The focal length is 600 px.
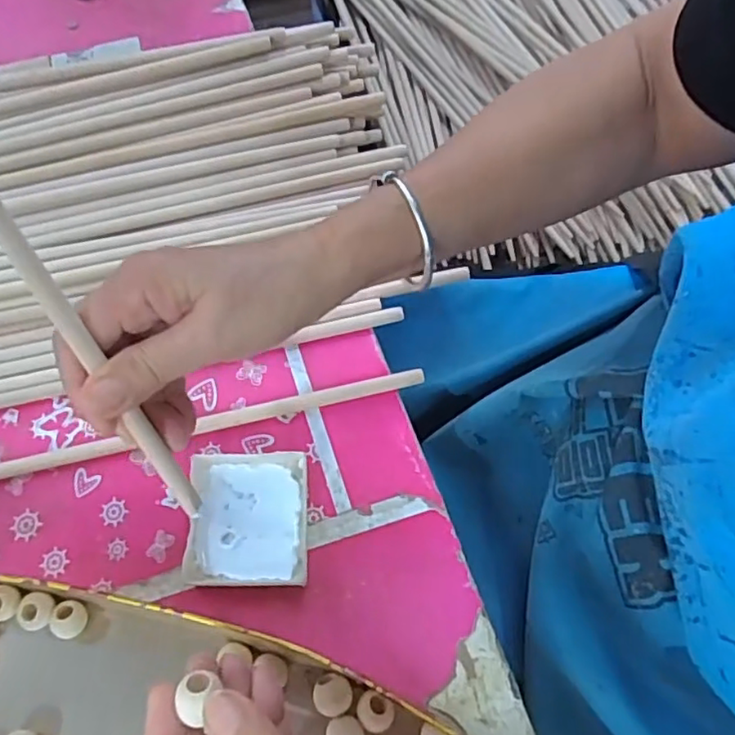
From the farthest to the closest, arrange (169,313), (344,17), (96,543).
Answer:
(344,17)
(96,543)
(169,313)

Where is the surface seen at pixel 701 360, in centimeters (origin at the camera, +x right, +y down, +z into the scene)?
(12.7, -0.3, 24.4)

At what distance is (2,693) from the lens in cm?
31.7

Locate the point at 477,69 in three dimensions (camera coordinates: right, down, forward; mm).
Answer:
(142, -394, 792)

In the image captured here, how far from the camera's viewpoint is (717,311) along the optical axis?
23.7 cm

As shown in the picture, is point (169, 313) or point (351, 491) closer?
point (169, 313)

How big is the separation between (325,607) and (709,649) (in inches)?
7.23

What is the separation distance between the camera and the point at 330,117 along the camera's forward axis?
1.528 feet

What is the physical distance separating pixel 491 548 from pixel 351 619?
0.12 metres

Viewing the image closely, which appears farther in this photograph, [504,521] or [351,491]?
[504,521]

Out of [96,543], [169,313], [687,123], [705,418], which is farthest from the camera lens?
[96,543]

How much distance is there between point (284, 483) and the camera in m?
0.38

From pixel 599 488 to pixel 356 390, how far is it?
15.5cm

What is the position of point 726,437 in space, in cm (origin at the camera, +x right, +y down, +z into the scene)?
(11.1, 2.1, 20.1)

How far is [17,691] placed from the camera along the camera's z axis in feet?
1.04

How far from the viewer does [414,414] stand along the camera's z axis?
466mm

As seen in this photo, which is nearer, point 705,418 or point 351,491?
point 705,418

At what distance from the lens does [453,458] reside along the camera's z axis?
1.461ft

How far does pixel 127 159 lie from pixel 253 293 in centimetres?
25.5

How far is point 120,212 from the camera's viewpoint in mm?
435

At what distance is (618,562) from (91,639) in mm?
295

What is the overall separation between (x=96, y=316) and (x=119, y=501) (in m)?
0.16

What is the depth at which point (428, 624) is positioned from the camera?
1.149ft
